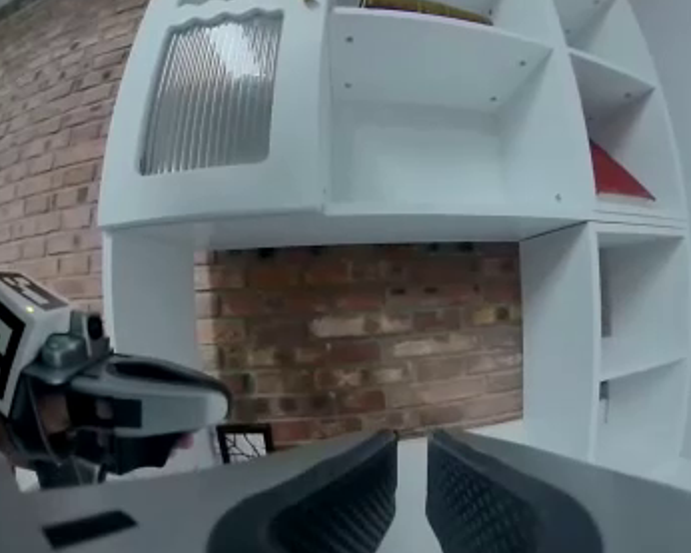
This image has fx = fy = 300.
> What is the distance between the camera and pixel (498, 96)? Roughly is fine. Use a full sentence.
Measured from the camera, pixel (498, 96) is 21 inches away.
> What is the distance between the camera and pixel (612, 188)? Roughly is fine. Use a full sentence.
Measured from the camera, pixel (612, 188) is 16 inches away.
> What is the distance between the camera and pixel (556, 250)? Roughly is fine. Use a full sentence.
Measured from the camera, pixel (556, 250) is 18 inches away.
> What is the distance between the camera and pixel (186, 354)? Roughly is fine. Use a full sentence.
Measured from the camera, pixel (186, 354) is 22 inches away.
